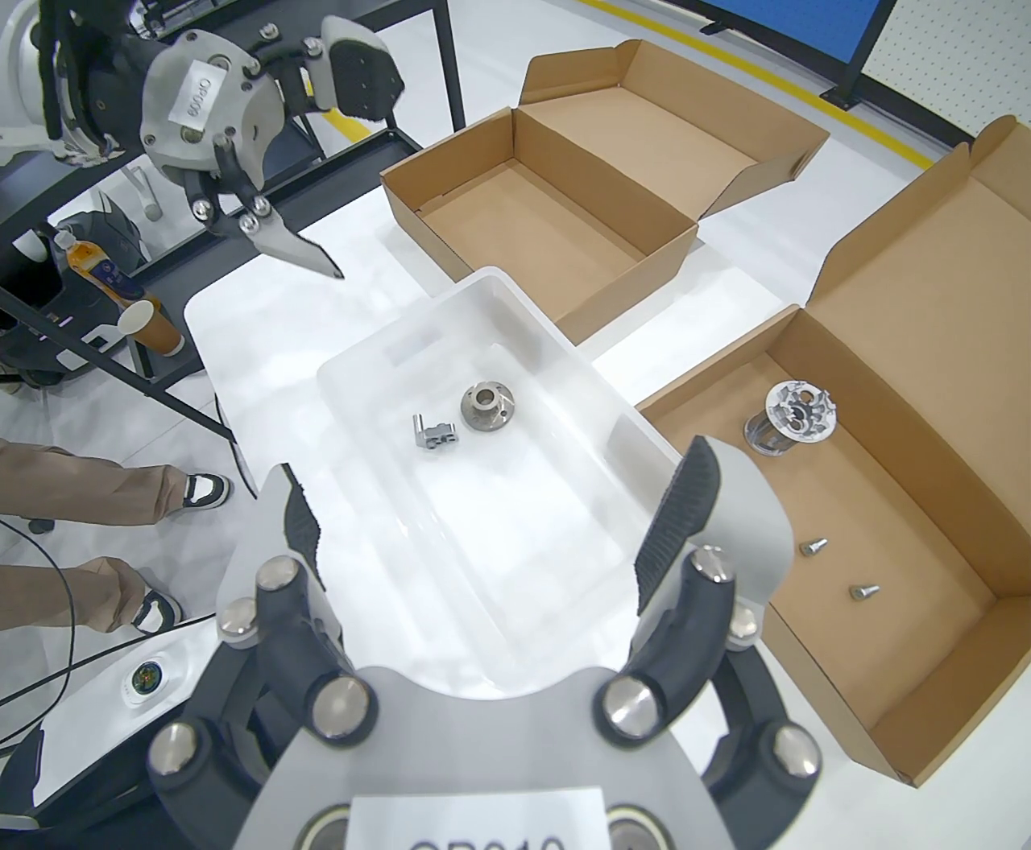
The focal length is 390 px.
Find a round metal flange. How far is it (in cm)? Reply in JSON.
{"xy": [486, 406], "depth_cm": 38.9}
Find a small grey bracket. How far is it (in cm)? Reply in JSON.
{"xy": [434, 431], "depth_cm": 38.1}
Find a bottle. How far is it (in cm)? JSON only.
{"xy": [93, 266], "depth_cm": 67.8}
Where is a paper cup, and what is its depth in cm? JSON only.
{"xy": [150, 321], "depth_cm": 71.1}
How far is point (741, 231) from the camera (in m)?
1.180
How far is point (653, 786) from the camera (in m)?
0.049
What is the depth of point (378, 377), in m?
0.386
